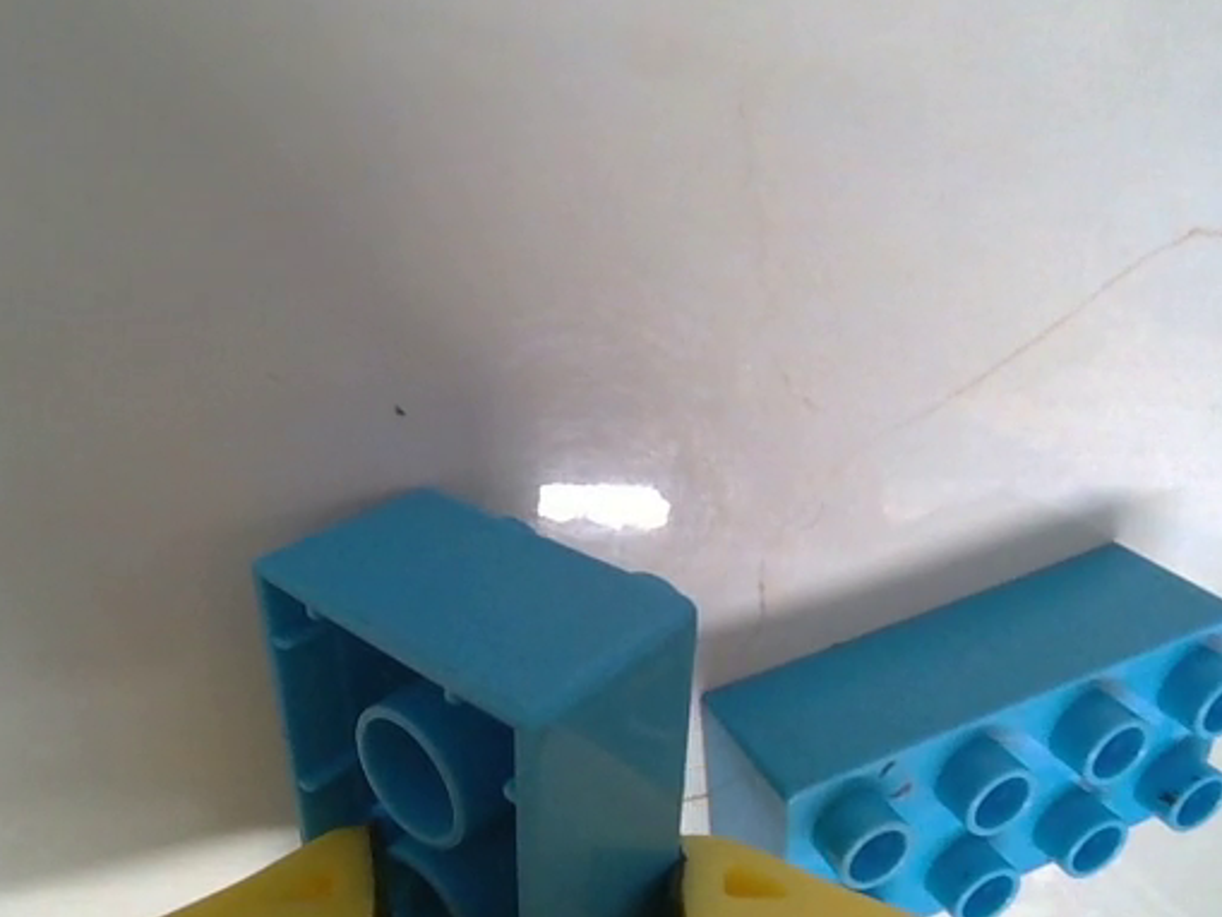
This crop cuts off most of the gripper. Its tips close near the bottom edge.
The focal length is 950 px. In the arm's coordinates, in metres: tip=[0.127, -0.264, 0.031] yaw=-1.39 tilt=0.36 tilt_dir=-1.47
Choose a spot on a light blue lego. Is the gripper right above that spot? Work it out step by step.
Light blue lego: at (992, 735)
Going straight down, the gripper lands at: (533, 887)
Error right in the picture ≈ 0.054 m
Error up in the picture ≈ 0.005 m
Picture right, in the arm's axes = (cos(yaw), sin(yaw)) = (cos(-1.39), sin(-1.39)) = (0.180, -0.984)
Picture up, in the arm's axes = (-sin(yaw), cos(yaw)) = (0.984, 0.180)
Move = error right · picture right + error up · picture up = 0.054 · (0.180, -0.984) + 0.005 · (0.984, 0.180) = (0.015, -0.052) m
Goal = tip + move = (0.127, -0.264) + (0.015, -0.052) = (0.142, -0.316) m
Distance to move = √(0.015² + (-0.052)²) = 0.054 m
Lined up (within 0.02 m)? 0.054 ≥ 0.02, so no
